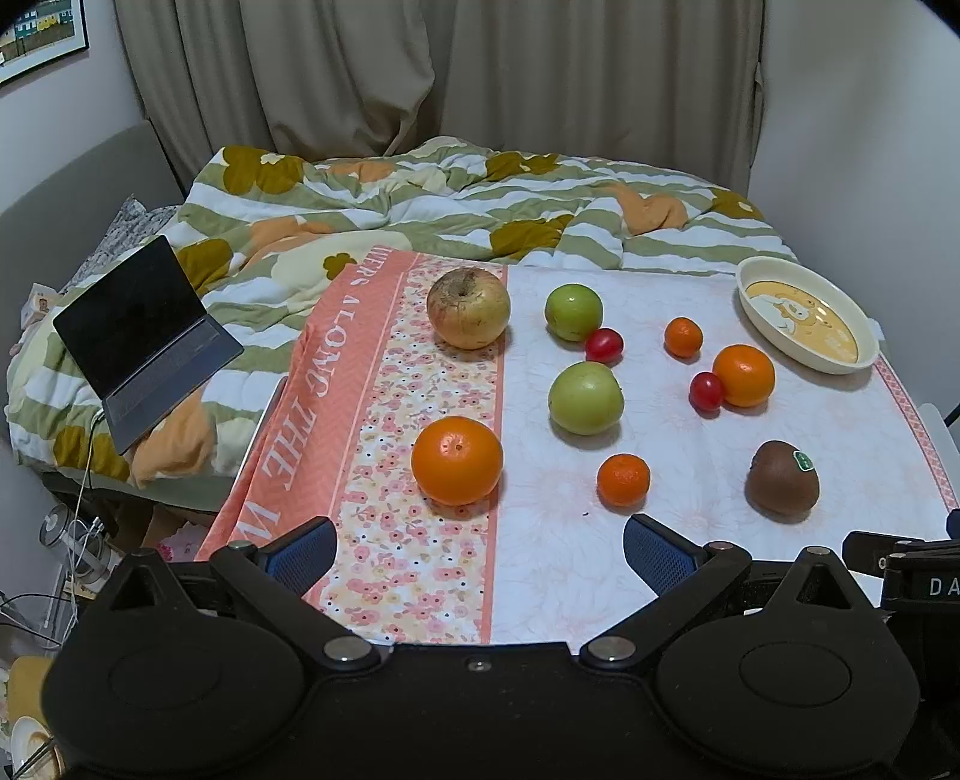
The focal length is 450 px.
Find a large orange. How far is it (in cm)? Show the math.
Pixel: (458, 456)
Edges: (411, 460), (502, 460)
Apparent size = 502 − 411 = 91 px
Actual size ≈ 5.8 cm
Depth = focal length × actual size ÷ apparent size = 450 × 5.8 ÷ 91 = 28.7 cm
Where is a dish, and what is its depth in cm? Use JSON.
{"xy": [801, 312], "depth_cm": 43.0}
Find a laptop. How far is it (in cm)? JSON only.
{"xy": [141, 336], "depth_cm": 69.1}
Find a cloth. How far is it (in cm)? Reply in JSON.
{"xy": [525, 564], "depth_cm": 27.0}
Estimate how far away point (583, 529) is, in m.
0.284
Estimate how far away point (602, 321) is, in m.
0.388
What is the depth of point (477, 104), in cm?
122.3
